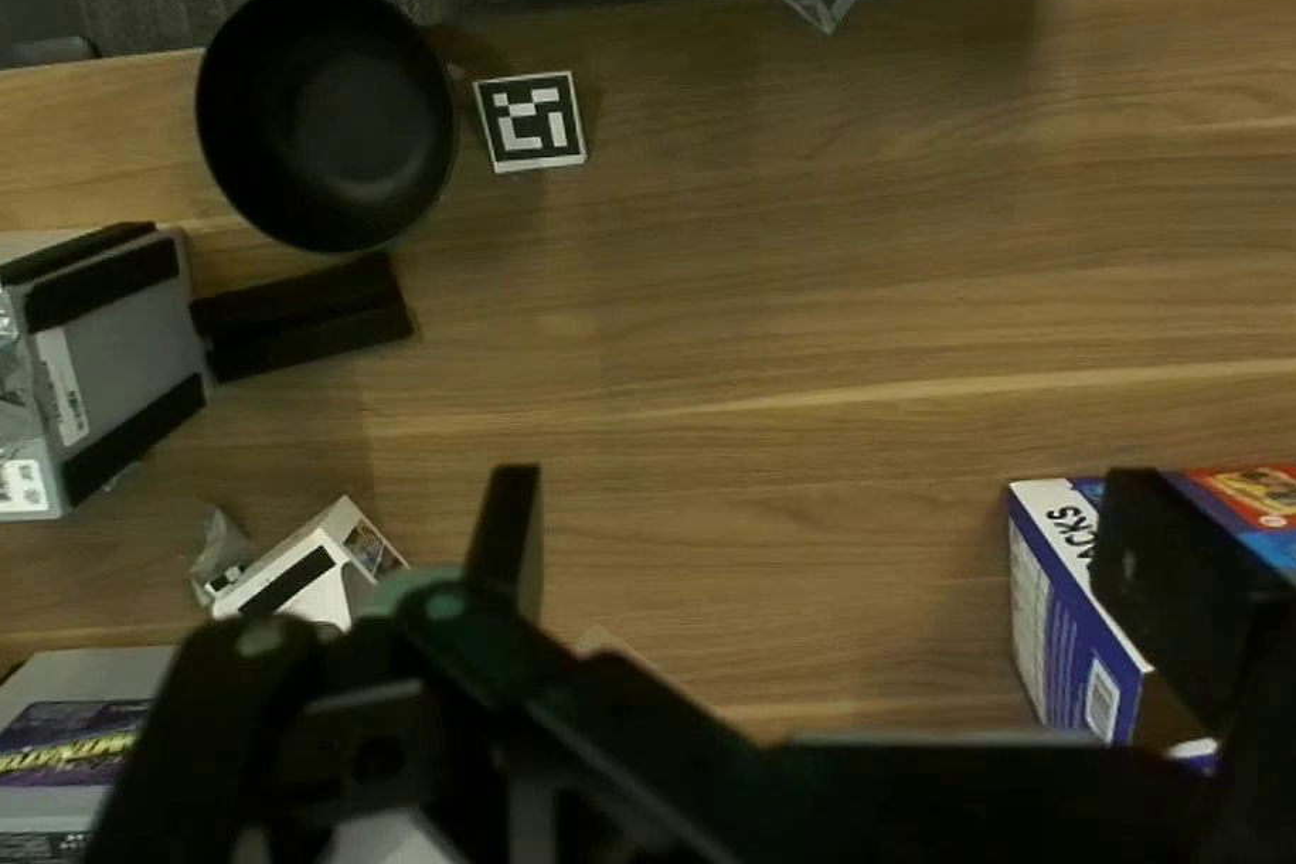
### For a two-finger grasp, how wide is the marker block (cm)? Number only.
7.0

### what's the real distance the blue box at [1084, 638] to the marker block at [531, 121]
I need it in cm. Number only.
49.8

### Estimate how far from the lens the black pan is. I need it in cm. Number only.
73.8

### From the camera, how far is the blue box (cm)? Number only.
65.9

